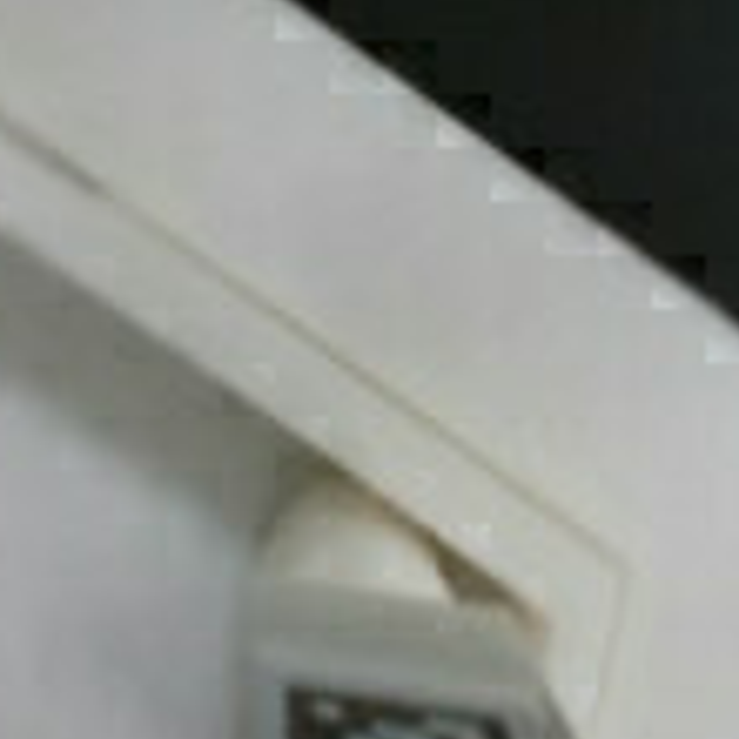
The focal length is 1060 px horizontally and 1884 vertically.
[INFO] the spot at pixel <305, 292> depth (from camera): 125 mm
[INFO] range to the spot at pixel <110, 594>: 151 mm
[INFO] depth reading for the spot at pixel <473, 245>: 127 mm
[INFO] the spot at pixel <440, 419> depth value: 128 mm
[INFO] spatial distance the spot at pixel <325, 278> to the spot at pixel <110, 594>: 48 mm
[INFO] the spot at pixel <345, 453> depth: 127 mm
